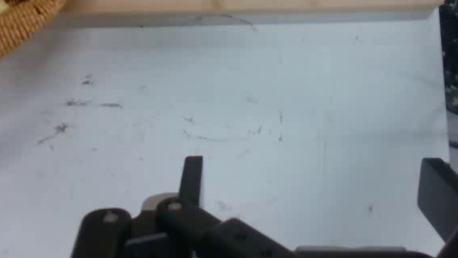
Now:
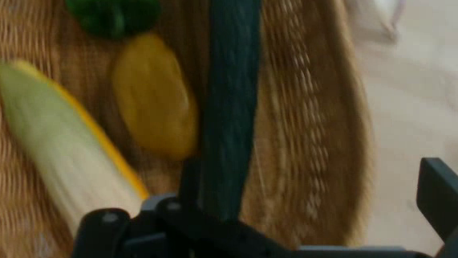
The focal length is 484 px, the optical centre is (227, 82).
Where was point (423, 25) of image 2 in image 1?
out of view
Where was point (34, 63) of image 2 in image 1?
out of view
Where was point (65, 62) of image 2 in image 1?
out of view
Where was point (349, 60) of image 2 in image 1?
out of view
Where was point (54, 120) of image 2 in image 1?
out of view
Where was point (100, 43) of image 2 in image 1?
out of view
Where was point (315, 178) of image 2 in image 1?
out of view
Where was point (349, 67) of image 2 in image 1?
out of view
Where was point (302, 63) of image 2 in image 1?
out of view
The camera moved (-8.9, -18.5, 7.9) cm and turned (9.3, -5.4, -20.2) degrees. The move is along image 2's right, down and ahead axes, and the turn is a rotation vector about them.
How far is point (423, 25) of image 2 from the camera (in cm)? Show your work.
Same point in image 1: out of view, so can't triangulate
Depth by eye ≈ 38.4 cm
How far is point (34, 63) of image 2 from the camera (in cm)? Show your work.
Same point in image 1: out of view, so can't triangulate
Depth by eye ≈ 37.2 cm
